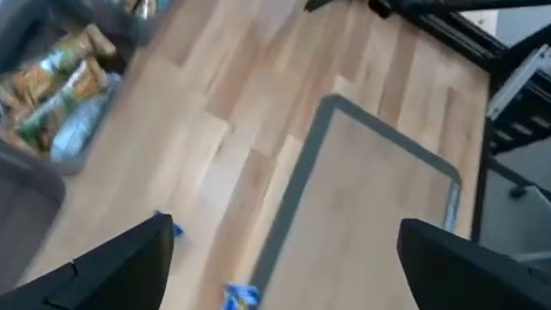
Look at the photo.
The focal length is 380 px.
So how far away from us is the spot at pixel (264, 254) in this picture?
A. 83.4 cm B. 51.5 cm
B
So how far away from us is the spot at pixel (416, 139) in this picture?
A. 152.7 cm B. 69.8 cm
B
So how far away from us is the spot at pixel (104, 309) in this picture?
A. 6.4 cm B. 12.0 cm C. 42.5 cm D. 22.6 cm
A
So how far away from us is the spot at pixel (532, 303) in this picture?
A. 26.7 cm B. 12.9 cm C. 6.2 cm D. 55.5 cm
C
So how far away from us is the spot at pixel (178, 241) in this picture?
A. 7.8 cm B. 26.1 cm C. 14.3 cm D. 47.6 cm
D
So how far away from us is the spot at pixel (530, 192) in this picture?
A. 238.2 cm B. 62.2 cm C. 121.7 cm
A
